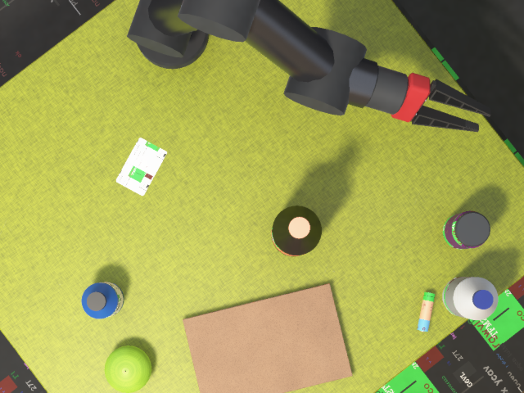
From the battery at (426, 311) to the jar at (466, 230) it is 0.17m.
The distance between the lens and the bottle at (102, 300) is 1.73m.
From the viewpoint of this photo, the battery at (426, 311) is 1.83m away.
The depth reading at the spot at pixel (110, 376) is 1.78m.
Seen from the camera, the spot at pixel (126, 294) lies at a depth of 1.85m.
